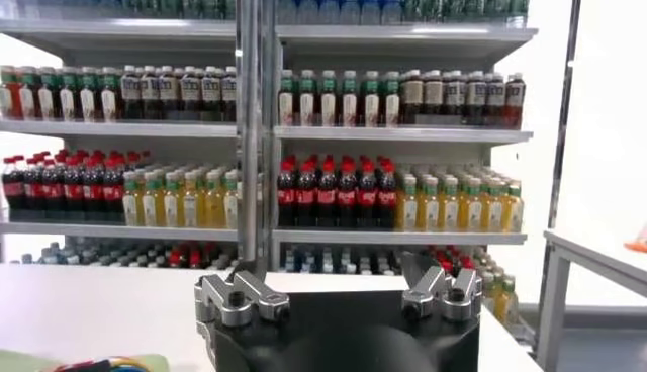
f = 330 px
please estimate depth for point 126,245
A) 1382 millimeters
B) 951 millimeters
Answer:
A)
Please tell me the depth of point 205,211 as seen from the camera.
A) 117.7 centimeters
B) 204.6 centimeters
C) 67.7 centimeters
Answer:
A)
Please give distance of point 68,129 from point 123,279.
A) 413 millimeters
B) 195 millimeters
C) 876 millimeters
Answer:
C)
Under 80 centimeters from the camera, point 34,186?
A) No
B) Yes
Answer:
A)
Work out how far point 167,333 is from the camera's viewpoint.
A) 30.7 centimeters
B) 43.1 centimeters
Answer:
B)
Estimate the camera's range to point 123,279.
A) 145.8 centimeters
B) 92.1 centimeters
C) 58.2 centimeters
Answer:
C)
